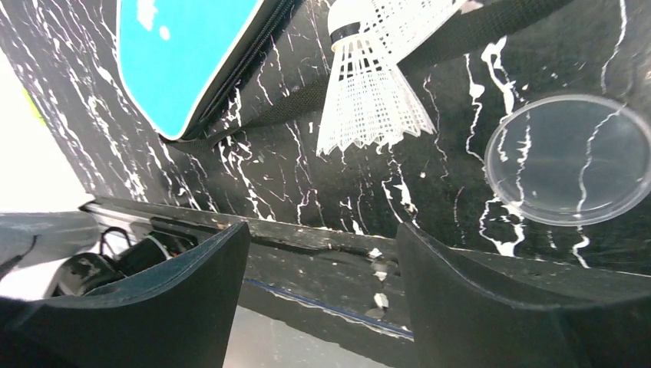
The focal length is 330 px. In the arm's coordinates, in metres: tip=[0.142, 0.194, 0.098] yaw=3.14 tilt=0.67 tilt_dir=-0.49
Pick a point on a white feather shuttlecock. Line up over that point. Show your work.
White feather shuttlecock: pixel (355, 100)
Where the gripper would land: (403, 158)
Error right in the picture ≈ -0.018 m
Error up in the picture ≈ 0.043 m
Picture right, in the arm's axes = (cos(yaw), sin(yaw)) = (cos(3.14), sin(3.14)) = (-1.000, 0.002)
Picture up, in the arm's axes = (-sin(yaw), cos(yaw)) = (-0.002, -1.000)
Move = error right × picture right + error up × picture up = -0.018 × (-1.000, 0.002) + 0.043 × (-0.002, -1.000) = (0.018, -0.043) m
New position = tip + move = (0.142, 0.194) + (0.018, -0.043) = (0.160, 0.151) m
Length of the move = √(0.018² + (-0.043)²) = 0.047 m
Already lined up (within 0.02 m)? 0.047 ≥ 0.02, so no
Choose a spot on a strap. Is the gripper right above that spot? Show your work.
Strap: pixel (475, 28)
Where the gripper would land: (403, 158)
Error right in the picture ≈ 0.026 m
Error up in the picture ≈ 0.077 m
Picture right, in the arm's axes = (cos(yaw), sin(yaw)) = (cos(3.14), sin(3.14)) = (-1.000, 0.002)
Picture up, in the arm's axes = (-sin(yaw), cos(yaw)) = (-0.002, -1.000)
Move = error right × picture right + error up × picture up = 0.026 × (-1.000, 0.002) + 0.077 × (-0.002, -1.000) = (-0.026, -0.077) m
New position = tip + move = (0.142, 0.194) + (-0.026, -0.077) = (0.116, 0.117) m
Length of the move = √((-0.026)² + (-0.077)²) = 0.081 m
Lined up (within 0.02 m)? 0.081 ≥ 0.02, so no
